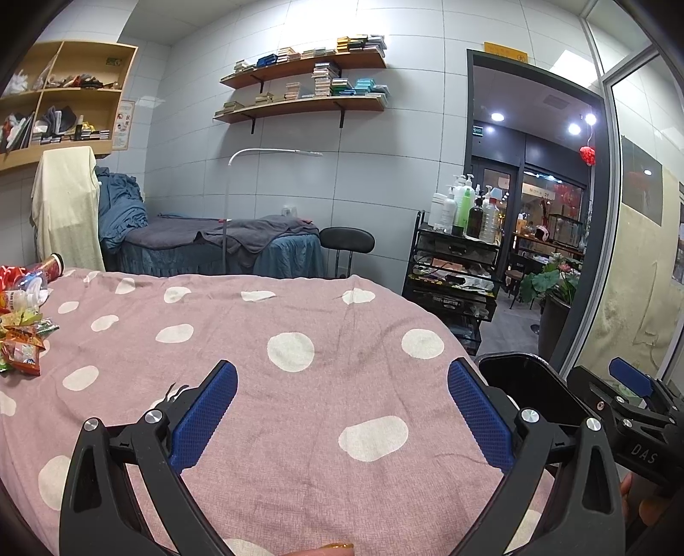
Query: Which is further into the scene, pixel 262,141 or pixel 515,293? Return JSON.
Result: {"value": "pixel 515,293"}
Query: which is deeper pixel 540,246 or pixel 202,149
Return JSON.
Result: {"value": "pixel 540,246"}
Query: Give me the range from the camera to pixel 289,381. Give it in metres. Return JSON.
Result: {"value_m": 0.32}
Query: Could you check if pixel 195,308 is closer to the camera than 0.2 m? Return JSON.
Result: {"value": false}
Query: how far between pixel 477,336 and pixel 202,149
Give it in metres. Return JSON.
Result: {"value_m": 2.32}
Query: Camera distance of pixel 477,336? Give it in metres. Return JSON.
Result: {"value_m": 0.88}
